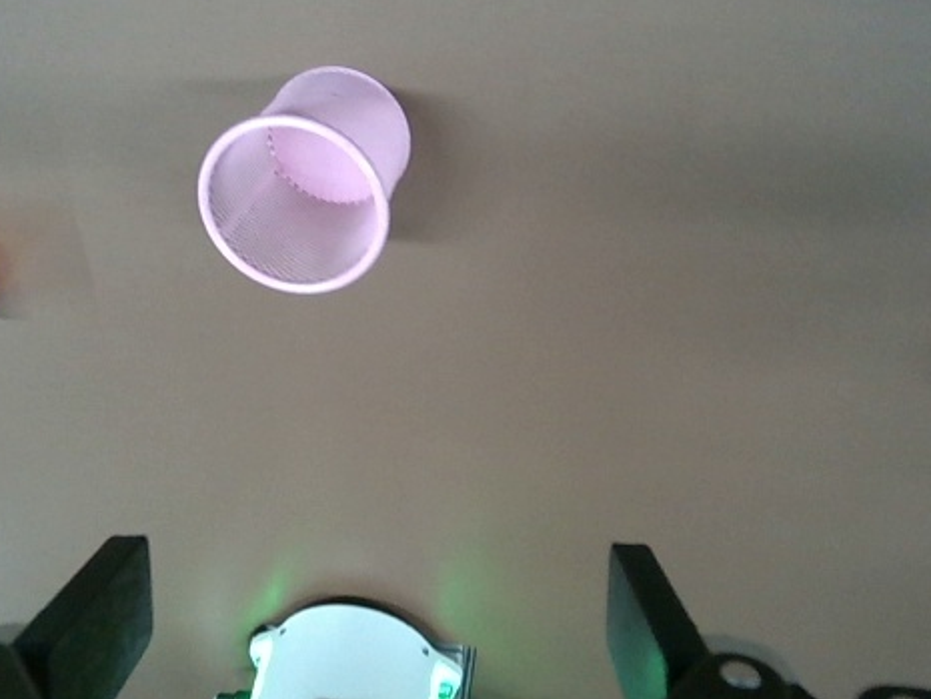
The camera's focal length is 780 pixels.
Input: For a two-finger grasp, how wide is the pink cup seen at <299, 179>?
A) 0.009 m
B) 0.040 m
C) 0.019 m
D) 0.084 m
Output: D
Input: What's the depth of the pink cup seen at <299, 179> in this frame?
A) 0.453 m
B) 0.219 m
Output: A
